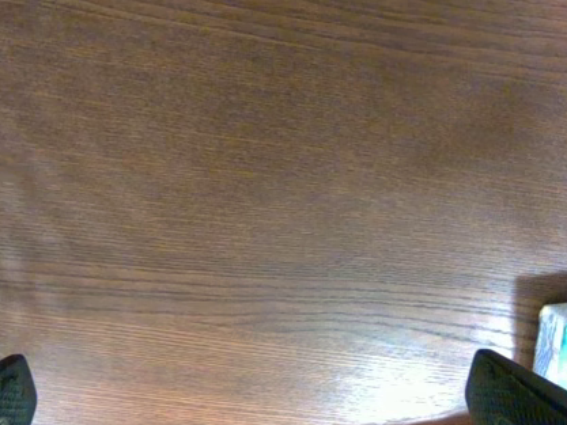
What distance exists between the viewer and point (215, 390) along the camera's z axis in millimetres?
285

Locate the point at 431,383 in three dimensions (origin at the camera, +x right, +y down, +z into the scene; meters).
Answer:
(0.098, 0.114, 0.297)

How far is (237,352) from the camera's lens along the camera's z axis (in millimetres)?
280

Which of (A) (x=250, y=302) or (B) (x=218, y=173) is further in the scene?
(A) (x=250, y=302)

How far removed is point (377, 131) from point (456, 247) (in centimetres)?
8.8

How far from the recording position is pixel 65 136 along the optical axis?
0.237m

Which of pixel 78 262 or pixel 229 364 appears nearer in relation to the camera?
pixel 78 262

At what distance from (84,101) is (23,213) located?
0.249 ft

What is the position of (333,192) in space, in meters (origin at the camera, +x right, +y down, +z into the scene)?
(0.029, -0.012, 0.259)

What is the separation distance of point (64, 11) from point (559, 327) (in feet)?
1.093

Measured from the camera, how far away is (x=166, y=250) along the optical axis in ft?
0.849

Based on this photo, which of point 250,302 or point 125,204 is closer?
point 125,204

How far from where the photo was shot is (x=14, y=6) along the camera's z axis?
8.63 inches

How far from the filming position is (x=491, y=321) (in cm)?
28.9

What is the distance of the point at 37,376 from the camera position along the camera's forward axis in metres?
0.272

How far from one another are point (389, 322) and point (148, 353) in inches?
6.08

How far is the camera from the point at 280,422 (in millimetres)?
296

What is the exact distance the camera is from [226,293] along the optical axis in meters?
0.269

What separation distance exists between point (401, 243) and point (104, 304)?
7.30 inches

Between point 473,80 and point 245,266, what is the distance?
0.166 metres

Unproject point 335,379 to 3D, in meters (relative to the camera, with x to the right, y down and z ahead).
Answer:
(0.034, 0.110, 0.291)
